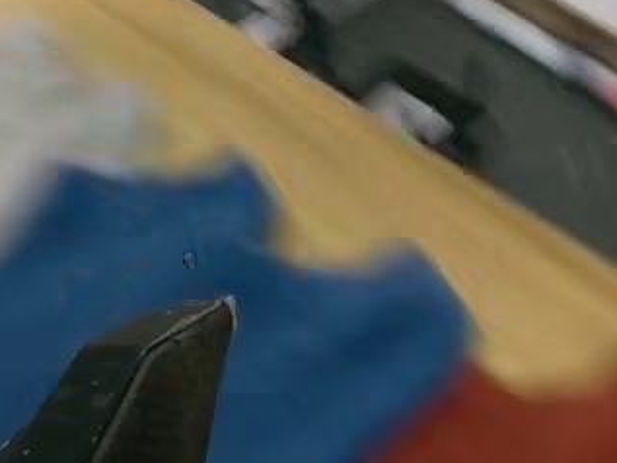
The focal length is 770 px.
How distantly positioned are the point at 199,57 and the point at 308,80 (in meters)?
0.054

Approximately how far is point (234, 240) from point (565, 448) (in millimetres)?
136

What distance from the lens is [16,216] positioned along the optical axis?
305mm

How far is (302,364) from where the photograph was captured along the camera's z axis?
247 millimetres

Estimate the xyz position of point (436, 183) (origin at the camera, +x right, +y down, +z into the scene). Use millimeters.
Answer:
(51, -19, 300)

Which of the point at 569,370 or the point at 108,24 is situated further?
the point at 108,24

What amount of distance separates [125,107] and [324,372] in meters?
0.153

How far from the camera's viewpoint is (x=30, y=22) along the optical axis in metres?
0.385

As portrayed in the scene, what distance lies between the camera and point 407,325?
0.251m

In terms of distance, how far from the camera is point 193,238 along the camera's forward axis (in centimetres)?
28.7

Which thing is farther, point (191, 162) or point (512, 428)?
point (191, 162)

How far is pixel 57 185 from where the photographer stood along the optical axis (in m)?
0.310

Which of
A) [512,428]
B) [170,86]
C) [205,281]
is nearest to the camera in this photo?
[512,428]

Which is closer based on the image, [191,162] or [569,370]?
[569,370]

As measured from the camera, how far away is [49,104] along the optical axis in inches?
13.36

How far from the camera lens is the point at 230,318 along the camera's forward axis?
0.108 metres

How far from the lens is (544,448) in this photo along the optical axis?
0.219 metres

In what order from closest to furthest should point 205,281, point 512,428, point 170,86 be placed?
point 512,428 < point 205,281 < point 170,86

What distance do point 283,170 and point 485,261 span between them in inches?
3.58

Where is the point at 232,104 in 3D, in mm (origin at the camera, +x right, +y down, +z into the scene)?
(-32, -55, 341)

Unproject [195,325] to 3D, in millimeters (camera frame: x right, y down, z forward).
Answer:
(-13, 11, 94)

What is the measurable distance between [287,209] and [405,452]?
0.360ft

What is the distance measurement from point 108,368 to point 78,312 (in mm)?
203
